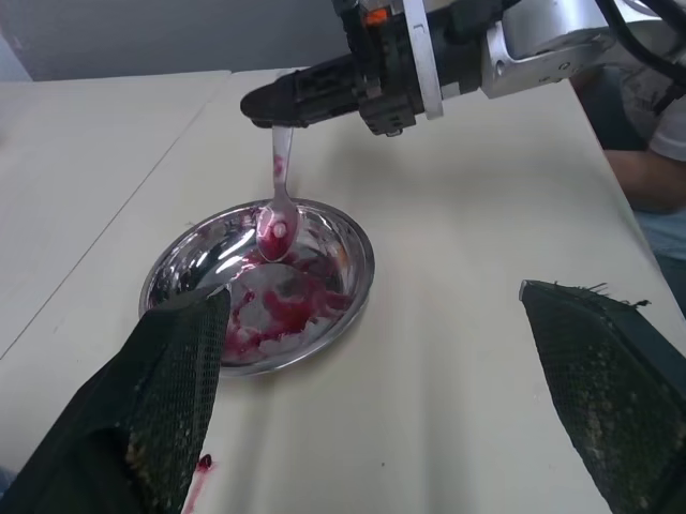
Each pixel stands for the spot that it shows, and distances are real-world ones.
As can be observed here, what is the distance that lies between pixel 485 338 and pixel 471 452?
0.06 metres

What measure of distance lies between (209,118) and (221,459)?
39.0 cm

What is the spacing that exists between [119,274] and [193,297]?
0.26 meters

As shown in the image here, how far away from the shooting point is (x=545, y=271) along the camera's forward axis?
26.0cm

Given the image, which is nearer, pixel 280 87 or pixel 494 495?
pixel 494 495

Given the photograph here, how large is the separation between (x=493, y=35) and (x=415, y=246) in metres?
0.13

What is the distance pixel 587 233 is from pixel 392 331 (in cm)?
15.1

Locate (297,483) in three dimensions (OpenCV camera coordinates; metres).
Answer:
(-0.020, 0.102, 0.191)

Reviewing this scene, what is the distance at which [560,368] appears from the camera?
0.09m

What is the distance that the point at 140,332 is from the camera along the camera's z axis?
7.0 centimetres

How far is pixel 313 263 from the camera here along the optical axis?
279 mm

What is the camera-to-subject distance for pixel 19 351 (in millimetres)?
271

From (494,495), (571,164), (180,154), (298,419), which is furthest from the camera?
(180,154)

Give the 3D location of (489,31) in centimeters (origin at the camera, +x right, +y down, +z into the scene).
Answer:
(7.4, -11.5, 21.1)

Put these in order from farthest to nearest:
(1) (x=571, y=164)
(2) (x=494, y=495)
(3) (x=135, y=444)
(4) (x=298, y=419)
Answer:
(1) (x=571, y=164) > (4) (x=298, y=419) > (2) (x=494, y=495) > (3) (x=135, y=444)

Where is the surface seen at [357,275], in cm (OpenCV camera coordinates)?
(0.9, 1.0, 25.1)

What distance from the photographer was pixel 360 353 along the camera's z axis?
0.23 meters

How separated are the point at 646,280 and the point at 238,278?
0.25m

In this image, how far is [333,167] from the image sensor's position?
36.9 cm

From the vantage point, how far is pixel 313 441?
0.20 m

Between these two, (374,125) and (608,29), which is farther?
(374,125)

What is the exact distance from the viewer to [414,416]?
0.21m
